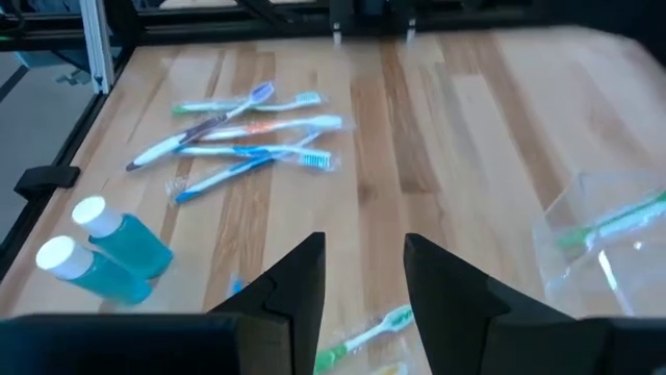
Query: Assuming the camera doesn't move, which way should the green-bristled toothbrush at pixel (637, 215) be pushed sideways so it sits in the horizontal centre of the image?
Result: left
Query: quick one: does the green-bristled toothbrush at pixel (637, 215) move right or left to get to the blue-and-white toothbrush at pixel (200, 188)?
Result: left
